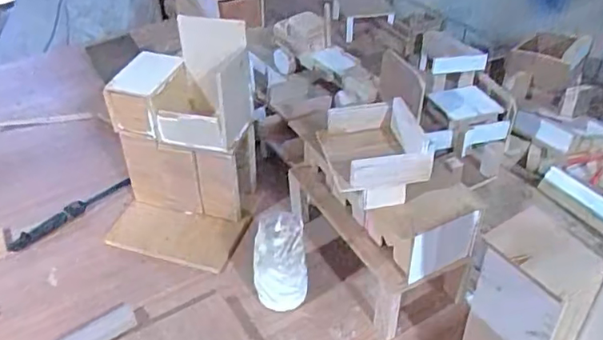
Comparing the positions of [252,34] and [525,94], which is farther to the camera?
[252,34]

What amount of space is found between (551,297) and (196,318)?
0.396m

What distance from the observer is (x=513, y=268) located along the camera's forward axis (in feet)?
1.551

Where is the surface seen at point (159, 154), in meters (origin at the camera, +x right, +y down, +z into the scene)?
(-0.195, -0.021, 0.782)

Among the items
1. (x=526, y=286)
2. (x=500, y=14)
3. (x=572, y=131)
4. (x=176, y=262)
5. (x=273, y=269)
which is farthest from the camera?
(x=500, y=14)

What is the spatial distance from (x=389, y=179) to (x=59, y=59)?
0.899m

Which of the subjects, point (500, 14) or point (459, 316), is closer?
point (459, 316)

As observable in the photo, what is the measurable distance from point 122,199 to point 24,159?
0.869 feet

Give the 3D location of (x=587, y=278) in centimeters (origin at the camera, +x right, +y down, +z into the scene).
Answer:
(22.6, 8.6, 46.3)

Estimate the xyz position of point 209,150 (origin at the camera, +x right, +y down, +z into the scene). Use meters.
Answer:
(-0.121, -0.025, 0.749)

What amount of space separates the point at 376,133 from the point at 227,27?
238 mm

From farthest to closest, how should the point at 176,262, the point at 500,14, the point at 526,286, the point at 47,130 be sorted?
the point at 500,14
the point at 47,130
the point at 176,262
the point at 526,286

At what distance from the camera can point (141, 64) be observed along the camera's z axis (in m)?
0.766

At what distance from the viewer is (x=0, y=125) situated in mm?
1044

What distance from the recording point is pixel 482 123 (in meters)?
0.818

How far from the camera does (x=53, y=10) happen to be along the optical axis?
2072 mm

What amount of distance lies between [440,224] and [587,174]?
0.379 meters

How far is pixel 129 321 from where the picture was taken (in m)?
0.682

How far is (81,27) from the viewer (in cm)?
202.3

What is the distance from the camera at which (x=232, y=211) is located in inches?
31.99

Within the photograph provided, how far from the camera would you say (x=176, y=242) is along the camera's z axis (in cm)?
78.6

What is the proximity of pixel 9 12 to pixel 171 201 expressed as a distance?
2.206m
